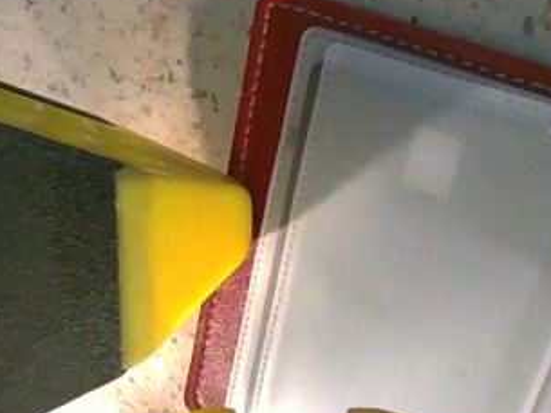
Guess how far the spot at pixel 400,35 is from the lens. 12.4cm.
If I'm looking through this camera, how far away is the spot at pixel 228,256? 13.8cm.
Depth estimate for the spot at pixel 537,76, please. 11.3cm.
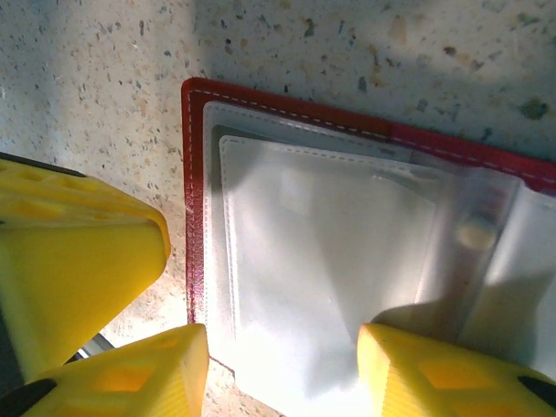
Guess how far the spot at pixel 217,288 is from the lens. 12.5cm.
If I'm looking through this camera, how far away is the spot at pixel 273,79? 8.7cm.
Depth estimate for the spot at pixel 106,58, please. 12.3cm.
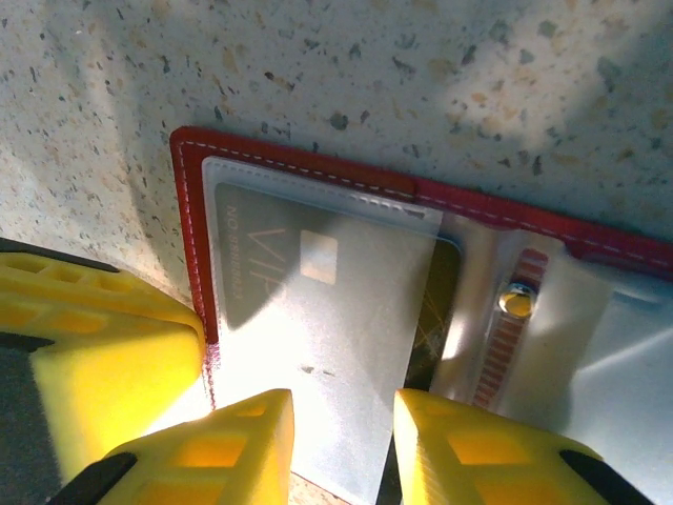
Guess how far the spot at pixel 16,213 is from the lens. 16.9cm.
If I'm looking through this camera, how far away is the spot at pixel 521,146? 6.3cm.
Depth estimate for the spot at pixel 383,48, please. 6.7cm.
